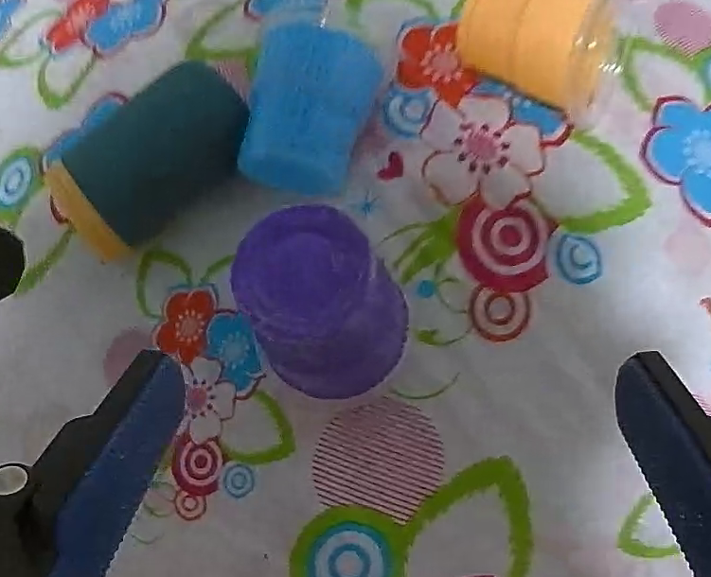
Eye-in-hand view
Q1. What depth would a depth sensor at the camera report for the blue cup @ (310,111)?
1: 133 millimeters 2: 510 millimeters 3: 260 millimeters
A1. 3

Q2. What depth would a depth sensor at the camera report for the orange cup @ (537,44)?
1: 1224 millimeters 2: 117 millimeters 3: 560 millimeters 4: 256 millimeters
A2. 4

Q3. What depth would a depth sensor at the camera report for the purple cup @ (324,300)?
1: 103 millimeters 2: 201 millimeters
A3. 2

